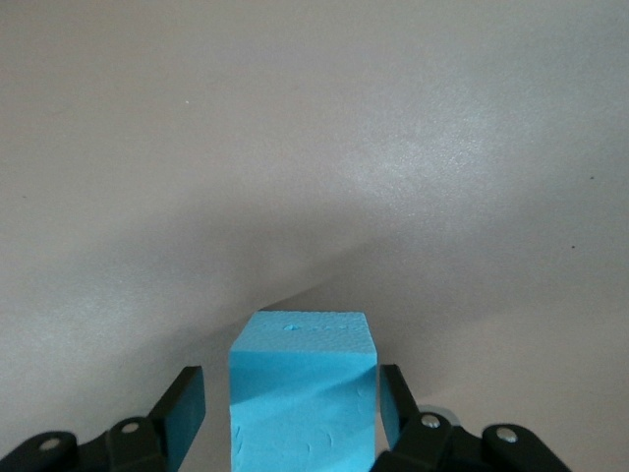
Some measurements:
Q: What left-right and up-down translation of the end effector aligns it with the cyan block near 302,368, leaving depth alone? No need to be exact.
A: right by 5 millimeters, up by 7 millimeters
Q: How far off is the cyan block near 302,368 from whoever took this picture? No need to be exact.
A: 155 millimeters
